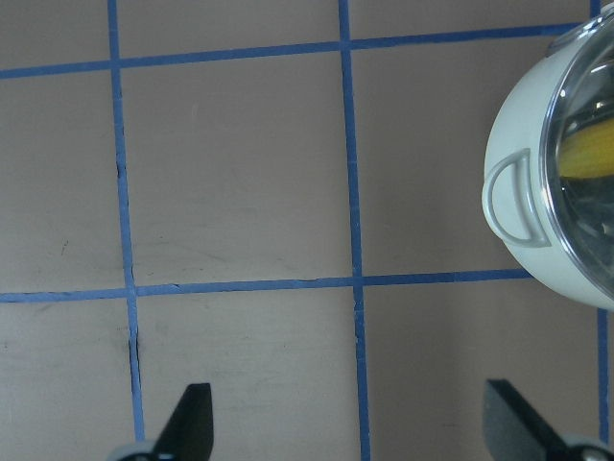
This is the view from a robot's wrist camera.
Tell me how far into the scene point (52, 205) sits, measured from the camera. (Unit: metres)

I'd estimate 0.470 m.

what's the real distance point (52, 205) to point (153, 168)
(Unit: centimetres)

11.7 cm

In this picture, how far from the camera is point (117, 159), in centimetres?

About 46.3 cm.

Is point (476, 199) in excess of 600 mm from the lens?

no

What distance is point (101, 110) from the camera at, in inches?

It's about 18.2 in away.

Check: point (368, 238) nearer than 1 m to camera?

yes

